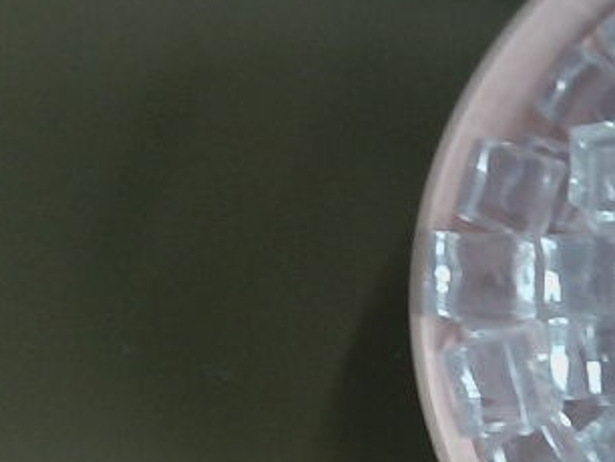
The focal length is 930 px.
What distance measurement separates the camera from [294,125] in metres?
0.33

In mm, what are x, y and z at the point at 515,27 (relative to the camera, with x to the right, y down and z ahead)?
(51, -49, 229)

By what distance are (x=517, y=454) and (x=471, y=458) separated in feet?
0.06

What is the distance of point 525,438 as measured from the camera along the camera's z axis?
9.56 inches

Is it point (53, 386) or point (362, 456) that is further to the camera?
point (53, 386)

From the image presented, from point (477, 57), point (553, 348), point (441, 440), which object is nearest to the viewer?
point (441, 440)

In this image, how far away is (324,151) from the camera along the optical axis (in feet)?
1.06

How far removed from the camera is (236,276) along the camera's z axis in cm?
32.6

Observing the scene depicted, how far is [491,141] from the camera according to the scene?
9.34 inches

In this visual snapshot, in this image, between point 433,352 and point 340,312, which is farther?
point 340,312

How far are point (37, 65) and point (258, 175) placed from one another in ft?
0.29

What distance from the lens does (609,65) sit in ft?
0.79

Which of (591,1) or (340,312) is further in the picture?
(340,312)

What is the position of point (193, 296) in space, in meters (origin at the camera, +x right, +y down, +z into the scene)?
(-0.039, 0.023, 0.329)

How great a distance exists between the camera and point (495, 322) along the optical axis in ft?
0.79

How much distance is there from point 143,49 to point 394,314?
12.7cm

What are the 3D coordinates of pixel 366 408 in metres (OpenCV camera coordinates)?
(0.020, 0.061, 0.315)

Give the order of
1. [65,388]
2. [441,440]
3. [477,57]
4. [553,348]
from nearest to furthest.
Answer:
[441,440] → [553,348] → [477,57] → [65,388]

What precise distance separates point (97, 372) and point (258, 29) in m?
0.13

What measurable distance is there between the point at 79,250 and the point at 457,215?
6.12 inches

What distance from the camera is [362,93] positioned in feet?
1.05

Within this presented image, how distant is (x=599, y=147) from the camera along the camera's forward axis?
243 millimetres

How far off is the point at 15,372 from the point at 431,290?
7.09 inches
